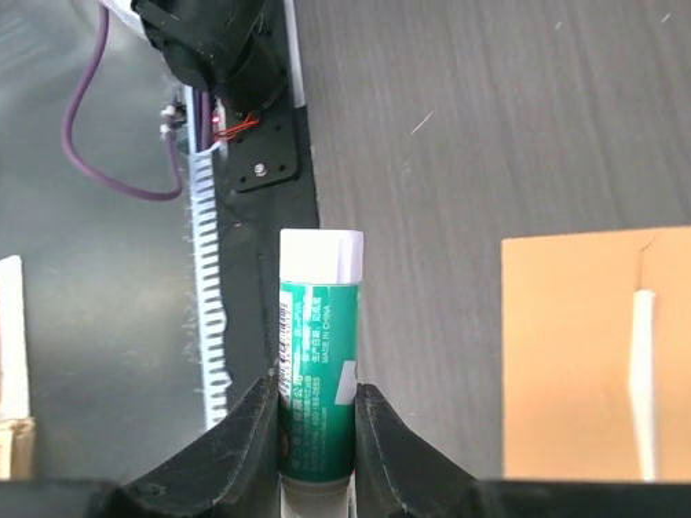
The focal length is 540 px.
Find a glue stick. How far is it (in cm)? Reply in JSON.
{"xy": [320, 261], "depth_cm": 11.9}
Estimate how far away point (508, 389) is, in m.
0.394
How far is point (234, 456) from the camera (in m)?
0.091
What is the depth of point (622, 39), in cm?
39.9
